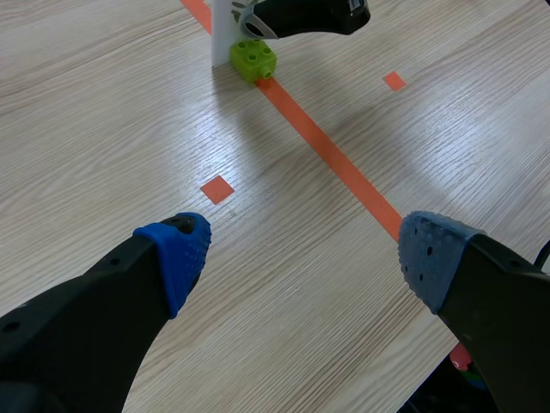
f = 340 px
Query: Is the brick located at (253, 60)'s width under 0.01 metres?
Result: No
Query: How far is the brick located at (253, 60) from where the picture was taken?
Result: 0.305 metres
